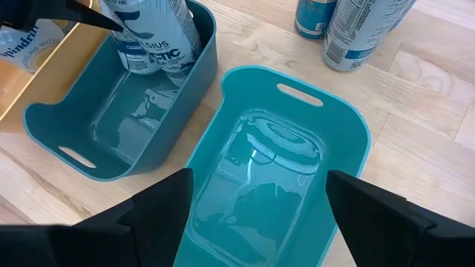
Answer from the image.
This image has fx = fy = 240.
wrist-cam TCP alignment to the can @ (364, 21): 0.101 metres right, then 0.076 metres up.
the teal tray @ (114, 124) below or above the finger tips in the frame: Above.
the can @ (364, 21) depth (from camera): 0.211 metres.
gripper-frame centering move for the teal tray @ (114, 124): 0.174 metres left, then 0.042 metres down.
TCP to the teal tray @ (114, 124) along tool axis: 0.203 metres.
